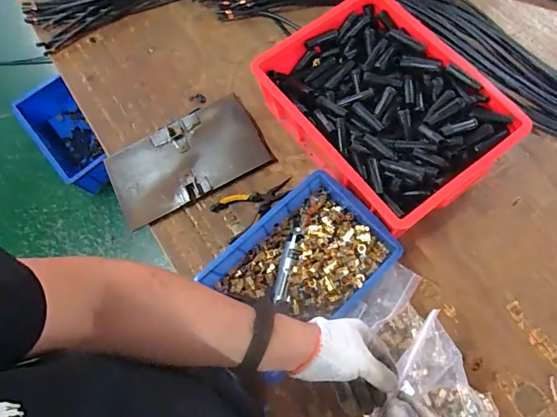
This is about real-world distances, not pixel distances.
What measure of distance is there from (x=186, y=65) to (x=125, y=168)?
0.901ft

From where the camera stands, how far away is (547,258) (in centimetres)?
69.0

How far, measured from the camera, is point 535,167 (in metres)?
0.742

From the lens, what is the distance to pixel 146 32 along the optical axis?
929 mm

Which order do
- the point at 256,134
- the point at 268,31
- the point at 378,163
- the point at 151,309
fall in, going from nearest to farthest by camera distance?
the point at 151,309 → the point at 378,163 → the point at 256,134 → the point at 268,31

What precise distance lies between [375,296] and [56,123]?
167.3 centimetres

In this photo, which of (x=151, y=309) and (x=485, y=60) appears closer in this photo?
(x=151, y=309)

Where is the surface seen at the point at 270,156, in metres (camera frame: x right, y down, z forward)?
(-0.015, -0.107, 0.782)

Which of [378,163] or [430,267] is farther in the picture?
[430,267]

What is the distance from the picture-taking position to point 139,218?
791 mm

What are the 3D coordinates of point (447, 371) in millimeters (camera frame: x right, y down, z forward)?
(252, 238, 599)

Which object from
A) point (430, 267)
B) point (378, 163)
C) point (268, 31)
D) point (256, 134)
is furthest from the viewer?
point (268, 31)

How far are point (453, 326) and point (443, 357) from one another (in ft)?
0.298

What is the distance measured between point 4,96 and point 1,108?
62 millimetres

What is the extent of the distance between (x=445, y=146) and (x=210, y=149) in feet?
1.495

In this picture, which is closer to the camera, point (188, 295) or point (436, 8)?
point (188, 295)

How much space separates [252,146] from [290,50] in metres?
0.205

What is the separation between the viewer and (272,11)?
0.905m

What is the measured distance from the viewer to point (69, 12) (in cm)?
94.9

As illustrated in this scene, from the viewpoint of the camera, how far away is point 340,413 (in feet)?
2.191

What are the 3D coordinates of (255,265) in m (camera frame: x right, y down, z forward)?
(-0.038, 0.098, 0.730)

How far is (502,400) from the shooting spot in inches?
25.61

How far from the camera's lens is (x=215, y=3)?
912 mm
